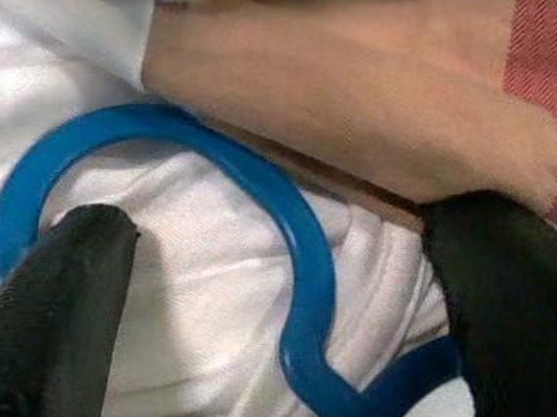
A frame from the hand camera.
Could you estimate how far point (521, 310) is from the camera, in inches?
Depth: 3.0 inches.
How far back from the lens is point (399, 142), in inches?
It's 3.5 inches away.
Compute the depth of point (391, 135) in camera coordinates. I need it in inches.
The camera is 3.5 inches from point (391, 135).
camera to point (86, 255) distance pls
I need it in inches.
Approximately 3.2 inches.
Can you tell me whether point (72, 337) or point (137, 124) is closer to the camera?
Point (72, 337) is nearer the lens.
